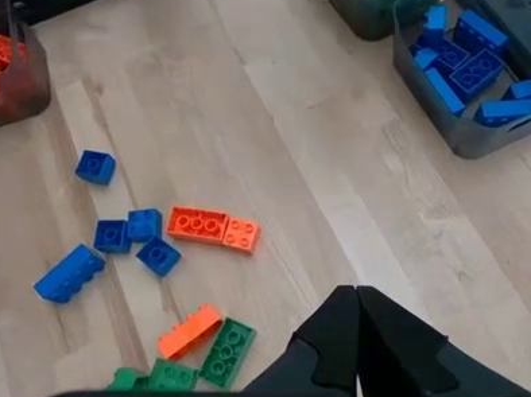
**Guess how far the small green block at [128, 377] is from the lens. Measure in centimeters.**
I'd estimate 41.6 cm.

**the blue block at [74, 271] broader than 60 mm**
no

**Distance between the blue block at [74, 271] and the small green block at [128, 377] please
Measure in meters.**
Close to 0.128 m.

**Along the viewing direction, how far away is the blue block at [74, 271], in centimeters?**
Around 45.4 cm.

